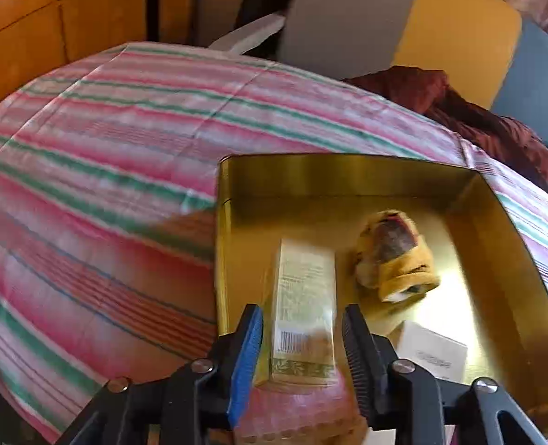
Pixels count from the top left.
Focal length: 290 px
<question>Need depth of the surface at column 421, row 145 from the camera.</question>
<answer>~35.8 centimeters</answer>
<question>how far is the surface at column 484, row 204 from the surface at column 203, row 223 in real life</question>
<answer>~28.9 centimeters</answer>
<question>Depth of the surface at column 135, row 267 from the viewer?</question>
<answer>~21.0 centimeters</answer>
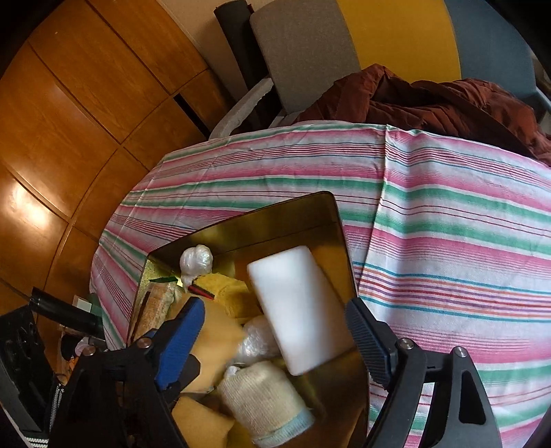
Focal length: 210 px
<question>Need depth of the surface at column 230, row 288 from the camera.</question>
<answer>~20.0 centimeters</answer>
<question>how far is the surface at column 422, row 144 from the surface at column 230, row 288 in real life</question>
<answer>~30.8 centimeters</answer>
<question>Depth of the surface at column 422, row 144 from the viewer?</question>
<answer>~21.9 centimeters</answer>
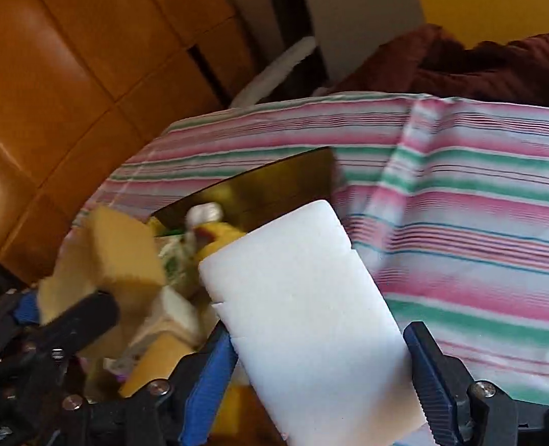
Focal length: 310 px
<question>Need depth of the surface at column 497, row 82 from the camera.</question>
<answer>~35.0 centimeters</answer>
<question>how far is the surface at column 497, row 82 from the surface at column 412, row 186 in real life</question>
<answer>~26.2 centimeters</answer>
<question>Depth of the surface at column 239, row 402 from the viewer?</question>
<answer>~23.0 centimeters</answer>
